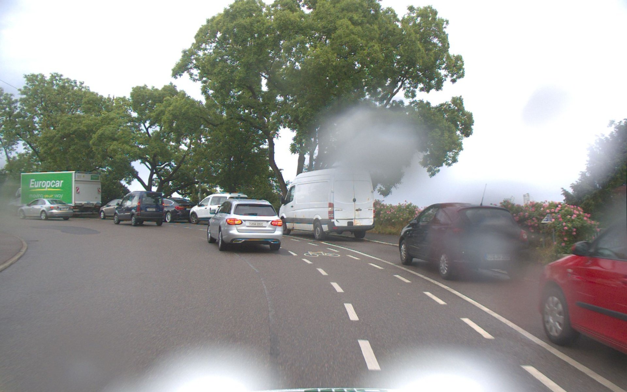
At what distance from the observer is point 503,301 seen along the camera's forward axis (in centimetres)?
801

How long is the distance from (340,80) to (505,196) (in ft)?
43.3

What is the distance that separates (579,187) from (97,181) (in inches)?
1377

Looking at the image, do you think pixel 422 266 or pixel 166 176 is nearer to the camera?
pixel 422 266

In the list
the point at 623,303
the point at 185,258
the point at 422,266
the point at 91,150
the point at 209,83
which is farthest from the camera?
the point at 91,150

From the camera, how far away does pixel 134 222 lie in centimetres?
3046

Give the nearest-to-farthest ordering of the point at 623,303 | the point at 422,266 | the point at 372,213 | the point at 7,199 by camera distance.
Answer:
the point at 623,303 < the point at 422,266 < the point at 372,213 < the point at 7,199

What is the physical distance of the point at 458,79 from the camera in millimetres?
28898

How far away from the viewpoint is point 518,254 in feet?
33.0

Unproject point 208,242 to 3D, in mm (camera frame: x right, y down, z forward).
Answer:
(-3634, 1564, 17343)

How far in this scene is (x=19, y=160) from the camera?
62.0 meters

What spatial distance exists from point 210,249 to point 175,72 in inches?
810

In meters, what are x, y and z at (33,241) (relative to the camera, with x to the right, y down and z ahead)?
(-10.06, 1.63, 18.60)

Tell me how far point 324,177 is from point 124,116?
27762mm

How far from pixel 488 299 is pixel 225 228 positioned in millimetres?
8079

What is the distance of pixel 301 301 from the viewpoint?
767 cm

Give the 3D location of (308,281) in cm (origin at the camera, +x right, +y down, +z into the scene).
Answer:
(-18, 154, 959)

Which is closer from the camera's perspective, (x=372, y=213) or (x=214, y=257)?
(x=214, y=257)

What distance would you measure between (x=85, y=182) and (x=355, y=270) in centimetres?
3545

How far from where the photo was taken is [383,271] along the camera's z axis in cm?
1127

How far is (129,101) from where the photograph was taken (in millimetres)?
44163

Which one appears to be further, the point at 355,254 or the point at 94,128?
the point at 94,128

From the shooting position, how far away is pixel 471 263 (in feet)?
32.7
